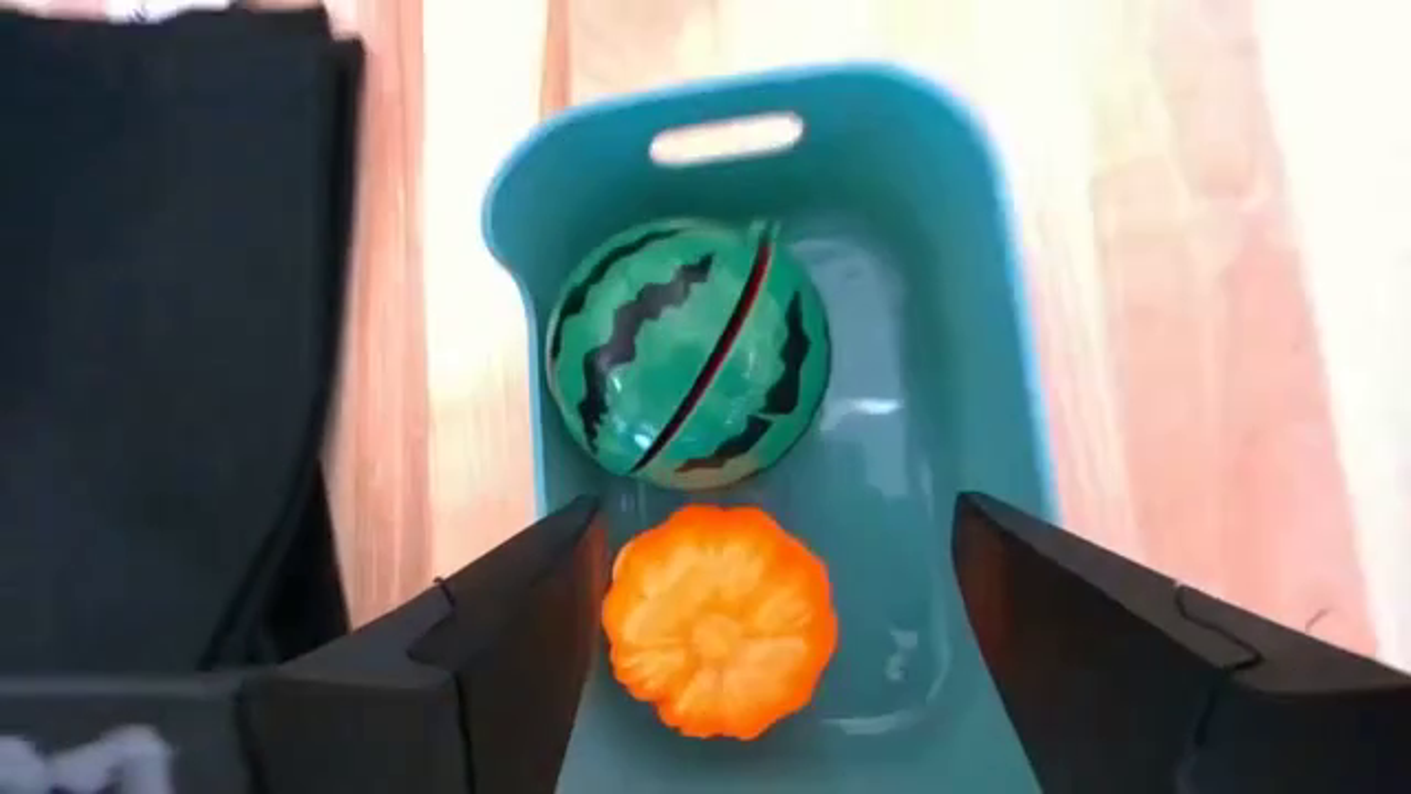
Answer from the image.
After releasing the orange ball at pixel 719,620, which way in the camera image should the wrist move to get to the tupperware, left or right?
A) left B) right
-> B)
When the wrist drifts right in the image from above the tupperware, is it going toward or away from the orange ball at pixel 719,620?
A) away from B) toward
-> A)
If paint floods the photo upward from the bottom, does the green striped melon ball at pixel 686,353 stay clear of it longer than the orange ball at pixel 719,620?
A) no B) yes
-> B)
